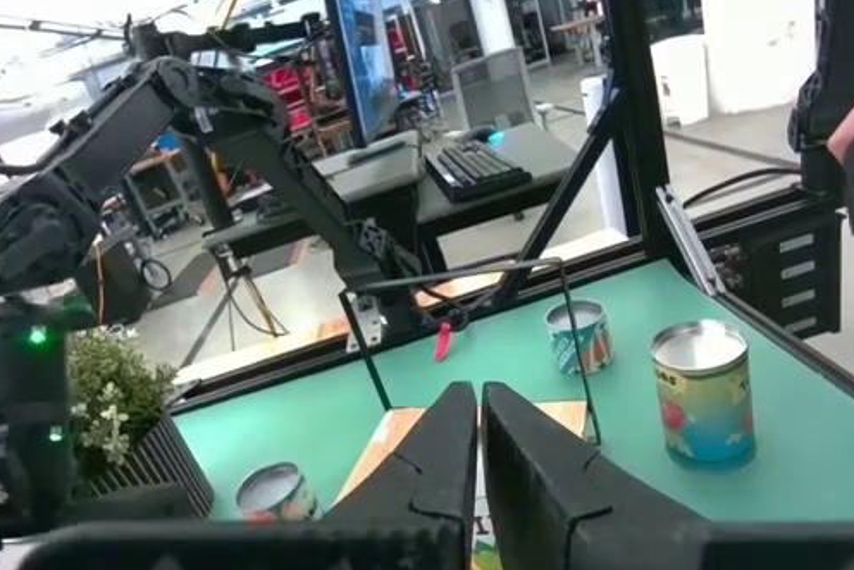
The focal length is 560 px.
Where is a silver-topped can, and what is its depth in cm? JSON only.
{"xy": [274, 498], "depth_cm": 47.6}
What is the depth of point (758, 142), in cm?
369.0
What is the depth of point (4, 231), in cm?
30.7
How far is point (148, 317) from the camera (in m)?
4.29
